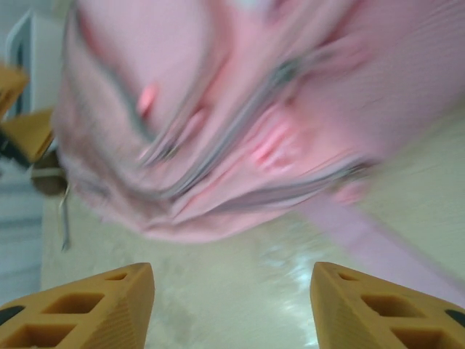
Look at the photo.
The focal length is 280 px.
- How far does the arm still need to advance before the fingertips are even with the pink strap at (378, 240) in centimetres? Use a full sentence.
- The pink strap at (378, 240) lies ahead of the gripper tips, along the gripper axis, by 6.5 cm.
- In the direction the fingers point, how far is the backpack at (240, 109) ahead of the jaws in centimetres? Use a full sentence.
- In the gripper's forward direction, the gap from the tips to the backpack at (240, 109) measures 10.1 cm.
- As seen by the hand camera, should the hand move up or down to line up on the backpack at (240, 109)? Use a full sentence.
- In my own camera frame, to point at the backpack at (240, 109) I have to go up.
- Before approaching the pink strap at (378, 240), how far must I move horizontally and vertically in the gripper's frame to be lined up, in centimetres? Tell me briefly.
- Shift 8.4 cm right and 3.6 cm down.
